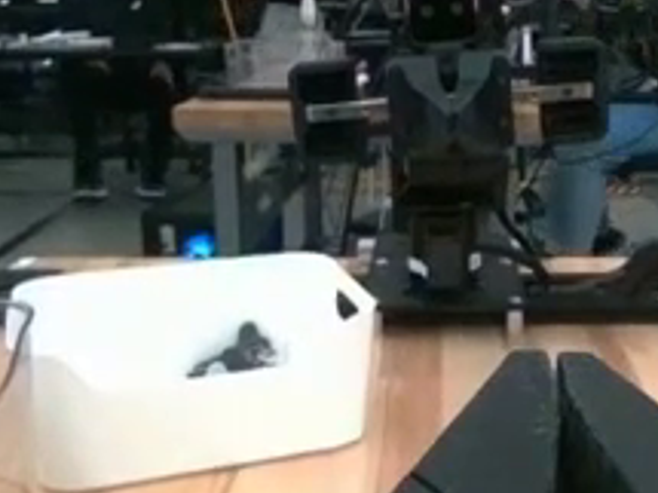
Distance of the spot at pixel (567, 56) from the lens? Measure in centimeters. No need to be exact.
Depth: 60 cm.
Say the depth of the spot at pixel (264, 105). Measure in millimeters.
2097 mm, roughly.
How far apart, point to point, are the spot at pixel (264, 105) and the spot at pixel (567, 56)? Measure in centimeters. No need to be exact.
That's roughly 153 cm.
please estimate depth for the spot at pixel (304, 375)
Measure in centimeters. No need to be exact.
I'd say 55 cm.
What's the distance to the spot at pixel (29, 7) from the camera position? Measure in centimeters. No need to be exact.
It's 448 cm away.
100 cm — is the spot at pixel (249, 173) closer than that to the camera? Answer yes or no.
no
